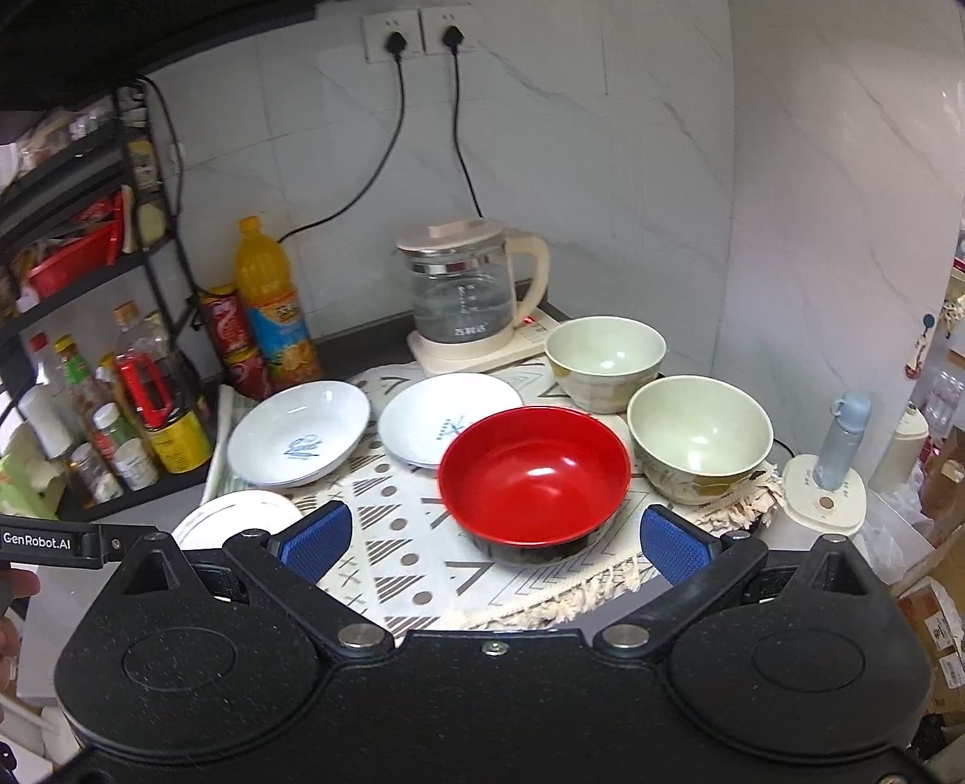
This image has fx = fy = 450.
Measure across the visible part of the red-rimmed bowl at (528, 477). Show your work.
Real size ≈ 16.7 cm
Edges: (438, 477), (629, 477)
Size in pixels = 629 − 438 = 191 px
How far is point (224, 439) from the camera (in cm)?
51.8
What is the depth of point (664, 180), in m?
0.823
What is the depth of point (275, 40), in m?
0.432
